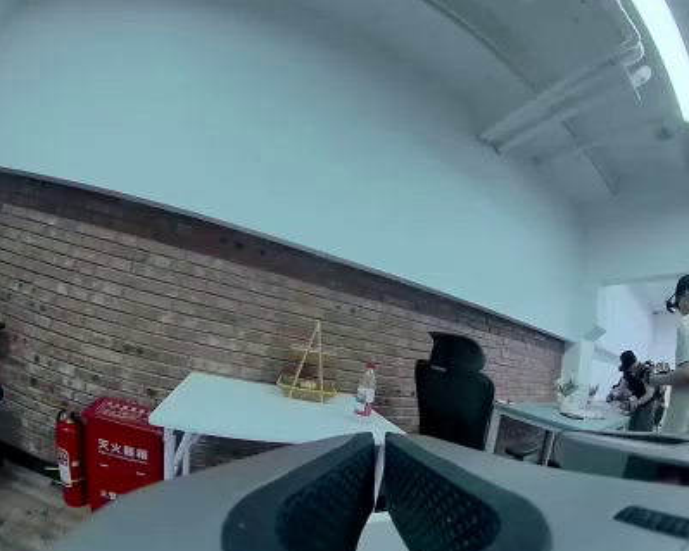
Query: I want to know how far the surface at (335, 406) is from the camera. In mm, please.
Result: Depth: 1012 millimetres.
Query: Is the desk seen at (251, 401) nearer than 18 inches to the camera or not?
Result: No
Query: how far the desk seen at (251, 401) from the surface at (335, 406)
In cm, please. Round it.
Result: Approximately 35 centimetres.
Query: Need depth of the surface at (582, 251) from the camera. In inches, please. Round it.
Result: Approximately 91 inches.
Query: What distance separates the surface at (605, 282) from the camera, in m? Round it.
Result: It's about 1.99 metres away.
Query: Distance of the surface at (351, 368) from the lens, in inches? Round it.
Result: Maybe 52 inches.
